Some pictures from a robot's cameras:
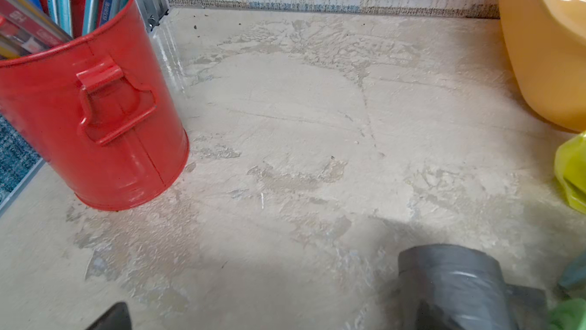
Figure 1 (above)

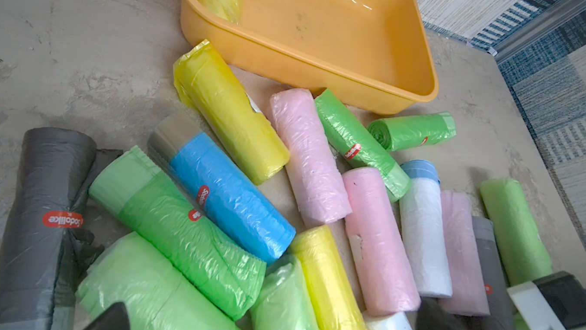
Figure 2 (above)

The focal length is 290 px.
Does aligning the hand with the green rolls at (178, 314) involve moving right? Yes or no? No
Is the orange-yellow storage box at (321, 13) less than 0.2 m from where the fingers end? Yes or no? No
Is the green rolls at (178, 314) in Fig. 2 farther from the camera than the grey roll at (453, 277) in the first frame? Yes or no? Yes
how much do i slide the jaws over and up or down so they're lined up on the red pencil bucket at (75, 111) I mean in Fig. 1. Left: 0.095 m; up: 0.040 m
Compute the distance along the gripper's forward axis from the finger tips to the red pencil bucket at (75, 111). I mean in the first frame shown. About 0.069 m
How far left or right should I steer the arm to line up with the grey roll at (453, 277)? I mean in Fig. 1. Right: 0.077 m
